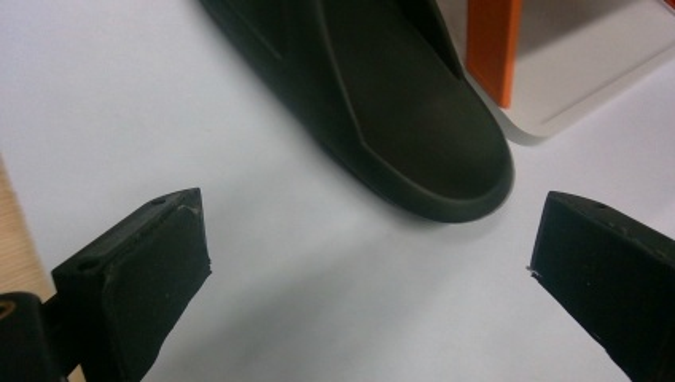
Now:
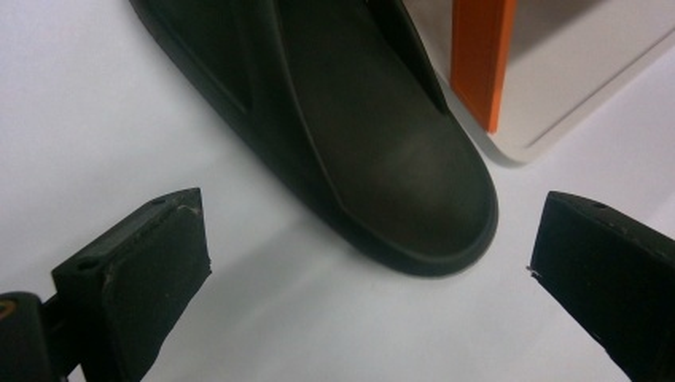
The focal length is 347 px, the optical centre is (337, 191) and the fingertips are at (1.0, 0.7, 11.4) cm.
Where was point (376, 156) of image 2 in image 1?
[397, 109]
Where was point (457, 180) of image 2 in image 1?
[473, 136]
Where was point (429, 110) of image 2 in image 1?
[447, 78]
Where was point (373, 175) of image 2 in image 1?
[394, 124]
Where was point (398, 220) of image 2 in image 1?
[416, 162]
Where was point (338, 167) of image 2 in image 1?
[361, 113]
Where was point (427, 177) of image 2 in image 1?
[445, 131]
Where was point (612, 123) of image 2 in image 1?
[622, 117]
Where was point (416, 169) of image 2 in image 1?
[435, 125]
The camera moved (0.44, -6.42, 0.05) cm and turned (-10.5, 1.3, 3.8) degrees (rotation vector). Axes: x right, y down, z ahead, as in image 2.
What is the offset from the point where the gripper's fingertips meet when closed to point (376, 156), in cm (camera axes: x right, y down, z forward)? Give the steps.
Match in image 1: (397, 109)
Lens distortion: small
With the camera's turn undone = (397, 109) rotated by (10.5, -1.3, -3.8) degrees = (384, 35)
Disparity in y = 35 - 156 = -121 px
Pixels from centre = 35 - 191 = -156 px
Depth = (focal length · move down - pixels from centre · move ahead) / disparity = (347 · (-6.42) - (-156) · 0.05) / (-121) = (-2227.74 - (-7.8)) / (-121) = -2219.94 / (-121) = 18.3 cm
Right of the camera = (x - centre x) · depth / focal length = (376 - 337) · 18.3 / 347 = 2.1 cm
Down from the camera = (y - centre y) · depth / focal length = (156 - 191) · 18.3 / 347 = -1.8 cm
From the fingertips = (right, down, depth) - fingertips = (2.1, -1.8, 18.3) - (1.0, 0.7, 11.4) = (1.1, -2.5, 6.9) cm
Between the fingers? no
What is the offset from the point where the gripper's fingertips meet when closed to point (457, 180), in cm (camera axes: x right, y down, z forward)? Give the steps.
Match in image 1: (473, 136)
Lens distortion: small
With the camera's turn undone = (473, 136) rotated by (10.5, -1.3, -3.8) degrees = (464, 60)
Disparity in y = 60 - 180 = -120 px
Pixels from centre = 60 - 191 = -131 px
Depth = (focal length · move down - pixels from centre · move ahead) / disparity = (347 · (-6.42) - (-131) · 0.05) / (-120) = (-2227.74 - (-6.55)) / (-120) = -2221.19 / (-120) = 18.5 cm
Right of the camera = (x - centre x) · depth / focal length = (457 - 337) · 18.5 / 347 = 6.4 cm
Down from the camera = (y - centre y) · depth / focal length = (180 - 191) · 18.5 / 347 = -0.6 cm
From the fingertips = (right, down, depth) - fingertips = (6.4, -0.6, 18.5) - (1.0, 0.7, 11.4) = (5.4, -1.3, 7.1) cm
Between the fingers? no
